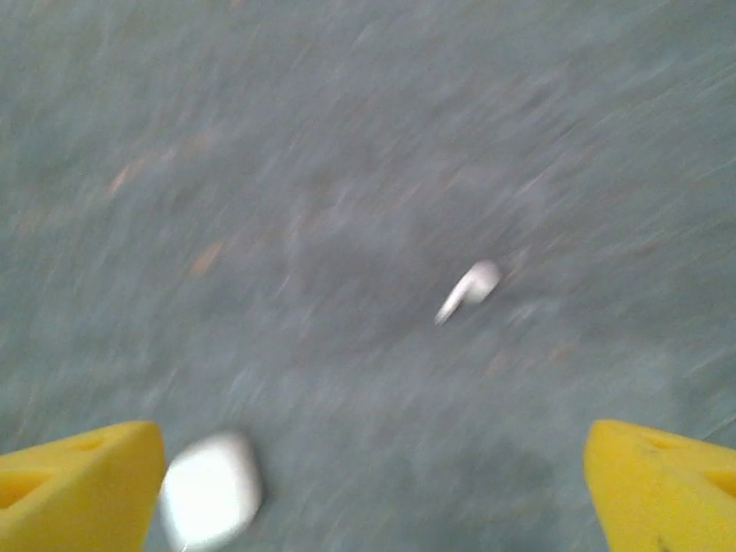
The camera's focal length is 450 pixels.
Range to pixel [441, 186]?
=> 10.8 inches
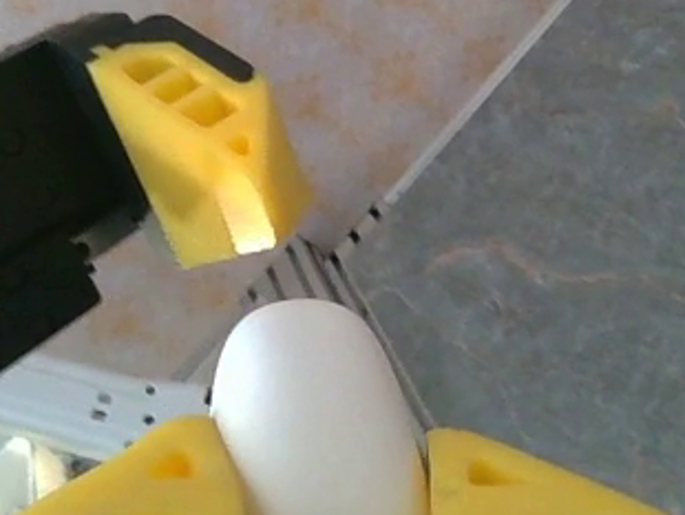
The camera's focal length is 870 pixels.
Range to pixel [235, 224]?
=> 7.6 inches
